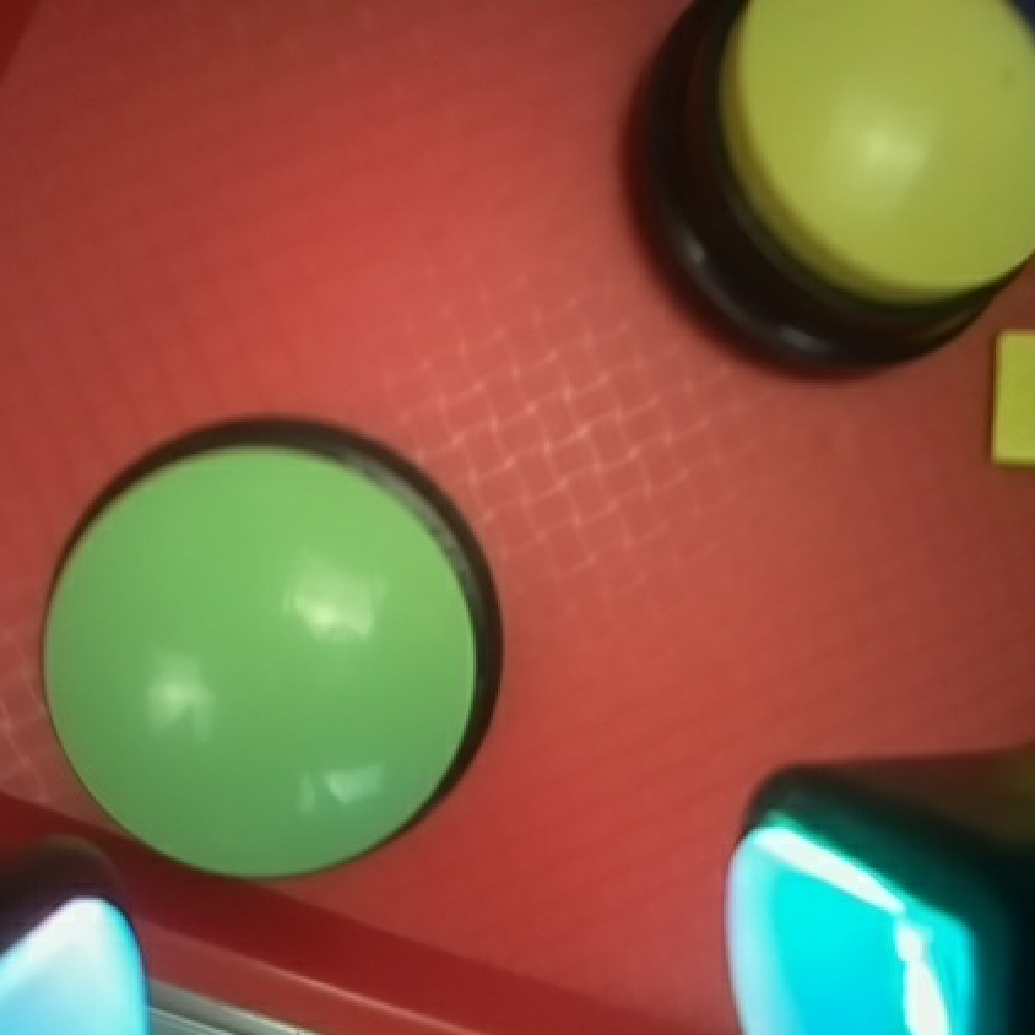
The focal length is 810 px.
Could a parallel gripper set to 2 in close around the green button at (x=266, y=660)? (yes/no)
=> no
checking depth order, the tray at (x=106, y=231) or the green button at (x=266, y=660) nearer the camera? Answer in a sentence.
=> It's the green button.
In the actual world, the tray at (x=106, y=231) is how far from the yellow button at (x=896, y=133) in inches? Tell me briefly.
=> Straight line: 5.7 in.
